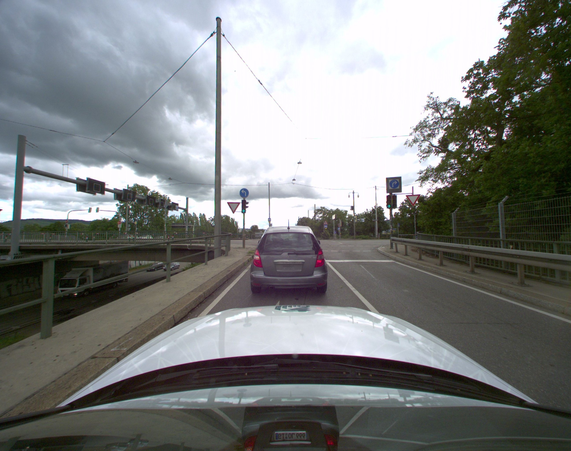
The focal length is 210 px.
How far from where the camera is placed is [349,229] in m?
51.8

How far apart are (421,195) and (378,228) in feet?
119

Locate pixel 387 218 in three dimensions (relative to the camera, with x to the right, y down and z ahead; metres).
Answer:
(22.14, -1.32, 48.28)

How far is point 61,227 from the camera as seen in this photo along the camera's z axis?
47397mm

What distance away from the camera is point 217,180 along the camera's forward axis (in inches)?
403

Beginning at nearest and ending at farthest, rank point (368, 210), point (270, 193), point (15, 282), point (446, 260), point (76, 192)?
point (446, 260) → point (76, 192) → point (15, 282) → point (270, 193) → point (368, 210)

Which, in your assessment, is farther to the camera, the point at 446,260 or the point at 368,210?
the point at 368,210

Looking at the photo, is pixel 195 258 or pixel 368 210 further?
pixel 368 210

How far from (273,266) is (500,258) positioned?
569 centimetres

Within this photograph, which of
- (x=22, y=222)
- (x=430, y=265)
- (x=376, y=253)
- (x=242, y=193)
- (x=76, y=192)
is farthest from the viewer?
(x=76, y=192)

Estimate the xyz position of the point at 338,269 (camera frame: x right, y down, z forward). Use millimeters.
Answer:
(1739, 1601, 7670)

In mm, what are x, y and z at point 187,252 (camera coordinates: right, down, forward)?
(-7997, 2189, 16744)

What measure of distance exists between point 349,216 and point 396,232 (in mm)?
14201

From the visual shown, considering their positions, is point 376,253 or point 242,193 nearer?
point 376,253

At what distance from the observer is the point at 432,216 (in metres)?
13.9

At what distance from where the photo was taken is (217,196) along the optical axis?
10.2 meters

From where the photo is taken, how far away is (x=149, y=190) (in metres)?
78.1

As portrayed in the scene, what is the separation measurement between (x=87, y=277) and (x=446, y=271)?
36067 millimetres

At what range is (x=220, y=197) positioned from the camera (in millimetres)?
10319

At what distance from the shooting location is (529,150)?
7.43 meters

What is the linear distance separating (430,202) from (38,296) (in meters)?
44.3

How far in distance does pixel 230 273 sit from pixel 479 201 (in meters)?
12.9

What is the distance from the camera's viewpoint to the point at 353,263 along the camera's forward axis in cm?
871
